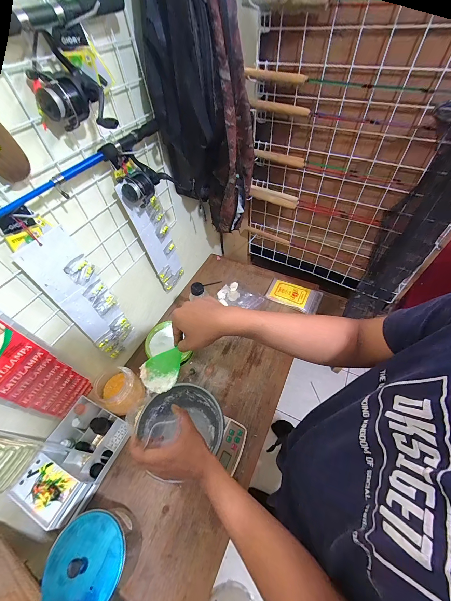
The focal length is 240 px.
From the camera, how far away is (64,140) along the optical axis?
0.427m

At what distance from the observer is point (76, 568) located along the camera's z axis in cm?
40.3

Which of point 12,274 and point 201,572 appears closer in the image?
point 12,274

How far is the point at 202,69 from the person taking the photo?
1.507 ft

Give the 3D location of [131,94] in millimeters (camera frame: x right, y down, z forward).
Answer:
(-200, -436, 508)

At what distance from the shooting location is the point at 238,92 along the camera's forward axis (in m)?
0.573

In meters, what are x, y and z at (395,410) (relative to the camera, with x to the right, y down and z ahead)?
(0.185, 0.120, 0.261)

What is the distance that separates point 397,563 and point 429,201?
71.9 cm

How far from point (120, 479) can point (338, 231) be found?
0.961m

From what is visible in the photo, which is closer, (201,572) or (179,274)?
(201,572)

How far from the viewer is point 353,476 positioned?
0.290 m

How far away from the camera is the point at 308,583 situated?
0.293m

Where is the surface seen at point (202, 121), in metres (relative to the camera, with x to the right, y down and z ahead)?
(-0.049, -0.372, 0.500)

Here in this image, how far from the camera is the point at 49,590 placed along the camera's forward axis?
1.396 ft

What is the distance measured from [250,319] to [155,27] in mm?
565

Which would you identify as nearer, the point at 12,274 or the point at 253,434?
the point at 12,274

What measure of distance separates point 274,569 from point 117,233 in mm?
677

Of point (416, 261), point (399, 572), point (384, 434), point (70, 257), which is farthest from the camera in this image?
point (416, 261)

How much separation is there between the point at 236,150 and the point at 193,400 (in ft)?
2.252

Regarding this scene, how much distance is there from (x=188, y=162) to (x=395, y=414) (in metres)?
0.655

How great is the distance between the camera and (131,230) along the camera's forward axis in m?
0.632

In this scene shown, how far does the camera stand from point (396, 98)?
0.510 meters

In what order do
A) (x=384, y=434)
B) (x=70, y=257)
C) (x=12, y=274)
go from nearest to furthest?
(x=384, y=434) < (x=12, y=274) < (x=70, y=257)
